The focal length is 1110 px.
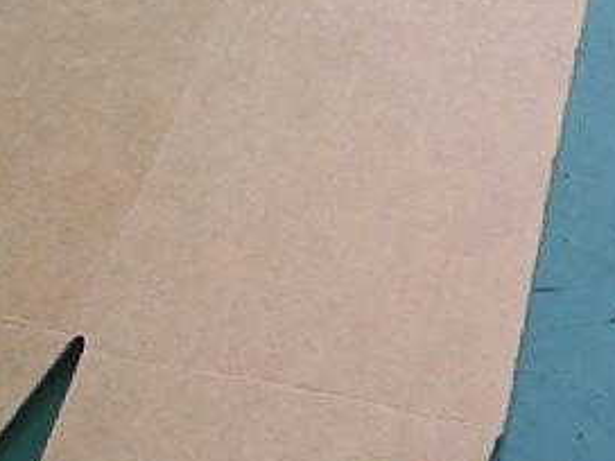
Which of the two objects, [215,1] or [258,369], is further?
[215,1]

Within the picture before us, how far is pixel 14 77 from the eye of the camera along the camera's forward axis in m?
0.313

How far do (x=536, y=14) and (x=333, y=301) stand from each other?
10.7 centimetres

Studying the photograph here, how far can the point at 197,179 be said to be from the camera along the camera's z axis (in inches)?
11.45

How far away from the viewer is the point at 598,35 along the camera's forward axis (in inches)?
12.09

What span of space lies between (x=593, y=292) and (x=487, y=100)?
0.208 feet

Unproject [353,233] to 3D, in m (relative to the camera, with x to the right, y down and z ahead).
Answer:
(0.012, 0.001, 0.278)

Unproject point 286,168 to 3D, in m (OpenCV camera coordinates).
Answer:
(-0.005, -0.016, 0.291)

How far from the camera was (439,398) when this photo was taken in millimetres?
253

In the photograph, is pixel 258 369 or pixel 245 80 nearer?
pixel 258 369

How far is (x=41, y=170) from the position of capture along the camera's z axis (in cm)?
29.6

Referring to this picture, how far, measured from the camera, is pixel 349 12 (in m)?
0.318

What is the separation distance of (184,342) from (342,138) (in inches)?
2.74

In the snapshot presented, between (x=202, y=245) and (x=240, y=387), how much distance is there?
0.133ft

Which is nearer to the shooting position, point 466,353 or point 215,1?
point 466,353

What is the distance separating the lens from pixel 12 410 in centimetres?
26.1

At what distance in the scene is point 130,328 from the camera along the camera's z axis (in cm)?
26.9

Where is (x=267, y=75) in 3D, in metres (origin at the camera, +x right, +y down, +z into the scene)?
(-0.011, -0.042, 0.307)

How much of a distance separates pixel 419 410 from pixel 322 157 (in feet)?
0.247

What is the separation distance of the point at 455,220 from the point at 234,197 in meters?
0.057

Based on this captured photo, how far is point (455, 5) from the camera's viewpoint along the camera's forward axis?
31.6 cm
